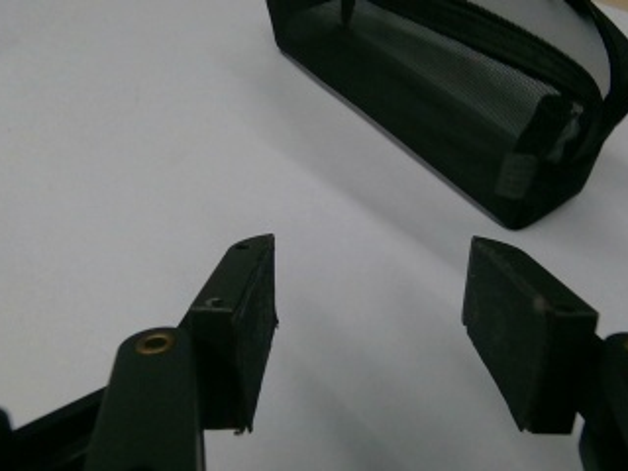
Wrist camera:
The range from the camera to the spot at (532, 36) is 14.4 centimetres.
The actual distance between the spot at (191, 366) and the spot at (291, 185) is close to 15.2 centimetres.
Of the spot at (106, 311) and the spot at (191, 366), the more remote from the camera is the spot at (106, 311).
Straight-line distance, the spot at (389, 136) to the spot at (615, 228): 11.6 centimetres.
From where the picture was taken, the spot at (615, 228) is about 18.6 centimetres away.
With the spot at (281, 407) set to zero depth, the spot at (291, 185) sits at 6.3 centimetres.
The estimated depth of the spot at (389, 136) from the camera is 22.9 centimetres.
